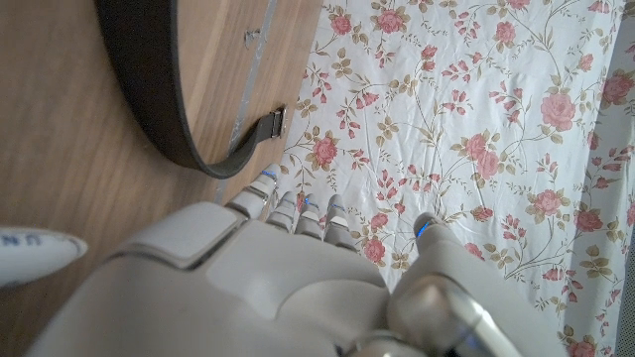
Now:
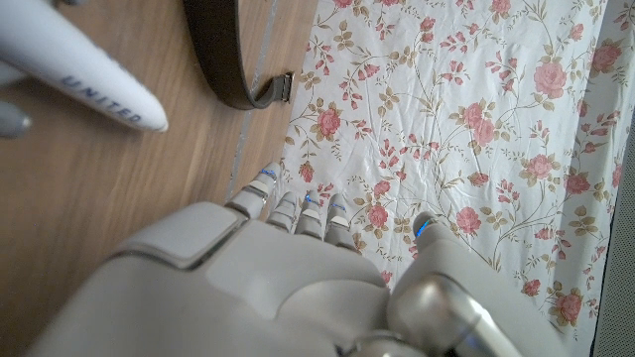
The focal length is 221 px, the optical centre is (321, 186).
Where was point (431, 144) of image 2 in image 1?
[431, 176]
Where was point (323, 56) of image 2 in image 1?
[321, 83]
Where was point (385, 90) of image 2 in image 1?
[384, 119]
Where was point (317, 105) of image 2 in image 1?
[313, 134]
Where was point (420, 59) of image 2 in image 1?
[420, 87]
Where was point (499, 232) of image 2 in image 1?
[504, 271]
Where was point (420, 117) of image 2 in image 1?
[420, 147]
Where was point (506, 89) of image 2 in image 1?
[511, 120]
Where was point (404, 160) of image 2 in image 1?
[403, 192]
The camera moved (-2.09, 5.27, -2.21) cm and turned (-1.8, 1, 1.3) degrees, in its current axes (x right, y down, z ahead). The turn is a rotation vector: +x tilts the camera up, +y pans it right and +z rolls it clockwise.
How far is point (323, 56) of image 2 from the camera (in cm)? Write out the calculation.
In image 1: (321, 83)
Lens distortion: small, but non-square pixels can throw off triangulation
Depth ≈ 54.4 cm
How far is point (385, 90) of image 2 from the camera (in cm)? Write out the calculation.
In image 1: (384, 119)
Lens distortion: small, but non-square pixels can throw off triangulation
Depth ≈ 54.8 cm
